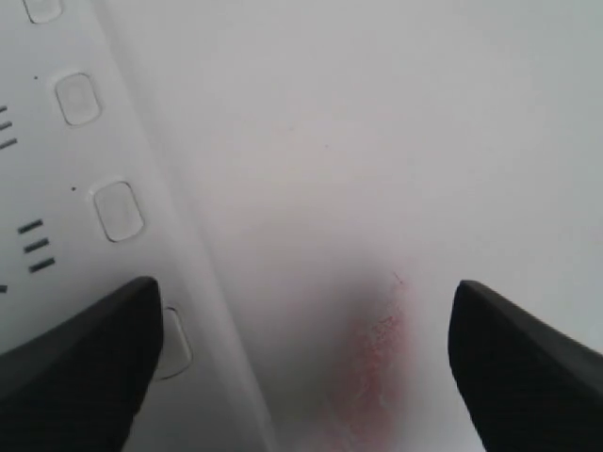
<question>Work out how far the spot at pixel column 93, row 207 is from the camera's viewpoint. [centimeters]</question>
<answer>Around 14.7 cm.</answer>
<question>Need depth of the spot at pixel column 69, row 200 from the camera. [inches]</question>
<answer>Roughly 5.8 in.</answer>
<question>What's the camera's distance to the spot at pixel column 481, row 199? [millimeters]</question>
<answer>Roughly 171 mm.</answer>
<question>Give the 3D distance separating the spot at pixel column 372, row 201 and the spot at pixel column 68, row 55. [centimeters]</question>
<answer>Best guess: 11.9 cm.</answer>
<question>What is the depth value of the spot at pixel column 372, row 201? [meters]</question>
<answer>I'd estimate 0.171 m.</answer>
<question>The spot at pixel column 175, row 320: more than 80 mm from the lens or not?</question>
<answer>Yes.</answer>
